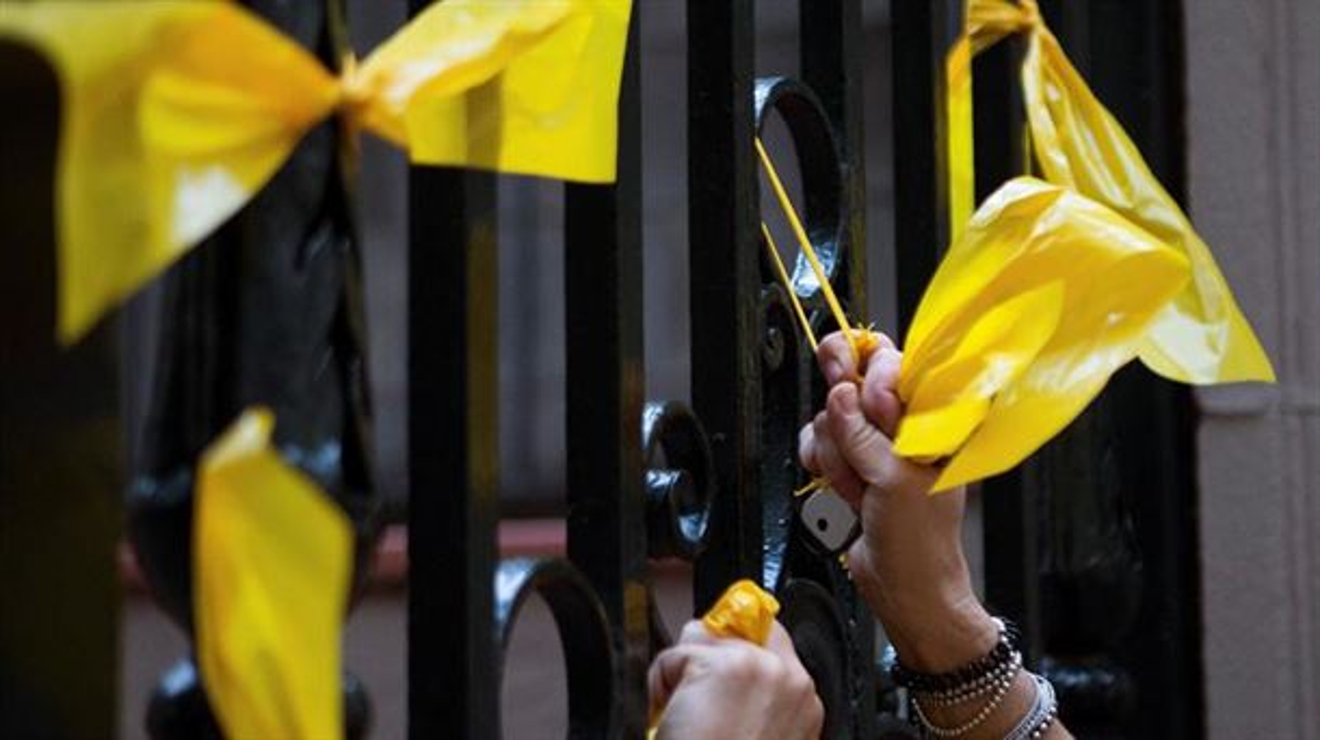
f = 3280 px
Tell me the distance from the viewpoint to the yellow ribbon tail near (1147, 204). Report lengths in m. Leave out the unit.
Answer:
1.69
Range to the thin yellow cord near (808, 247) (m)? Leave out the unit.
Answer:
1.59
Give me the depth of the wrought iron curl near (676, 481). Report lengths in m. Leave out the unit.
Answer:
1.43
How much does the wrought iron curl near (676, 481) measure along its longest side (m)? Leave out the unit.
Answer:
0.07
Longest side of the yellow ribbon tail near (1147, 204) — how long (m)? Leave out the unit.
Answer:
0.20
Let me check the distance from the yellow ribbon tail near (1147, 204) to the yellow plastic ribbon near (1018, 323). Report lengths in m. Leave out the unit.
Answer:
0.30
